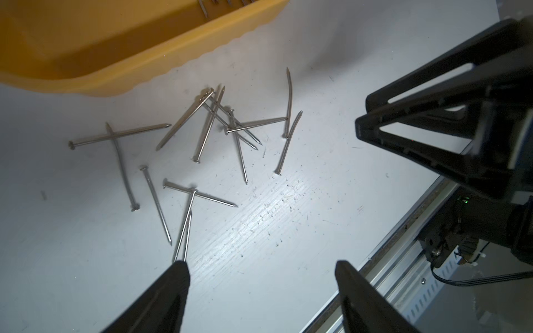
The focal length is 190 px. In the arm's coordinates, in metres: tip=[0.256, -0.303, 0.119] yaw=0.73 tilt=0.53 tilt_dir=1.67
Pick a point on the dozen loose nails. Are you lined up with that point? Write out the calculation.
Dozen loose nails: at (211, 124)
Going straight down, the gripper lands at: (229, 209)
Offset right in the image ≈ -0.018 m
Offset up in the image ≈ 0.082 m
Image right, in the arm's axes = (cos(yaw), sin(yaw)) = (cos(0.73), sin(0.73)) = (0.745, 0.667)
Image up, in the arm's axes = (-sin(yaw), cos(yaw)) = (-0.667, 0.745)
Move = offset right × image right + offset up × image up = -0.018 × (0.745, 0.667) + 0.082 × (-0.667, 0.745) = (-0.068, 0.049) m
New position = tip + move = (0.256, -0.303) + (-0.068, 0.049) = (0.188, -0.254) m
Distance to move = √((-0.068)² + 0.049²) = 0.084 m
Lined up (within 0.02 m)? 0.084 ≥ 0.02, so no
